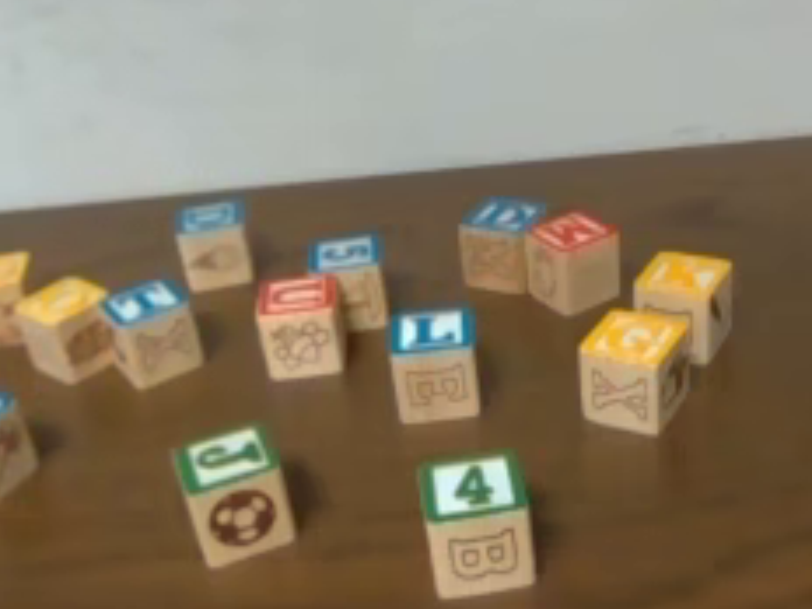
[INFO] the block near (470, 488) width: 29mm
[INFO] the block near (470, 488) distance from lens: 334mm
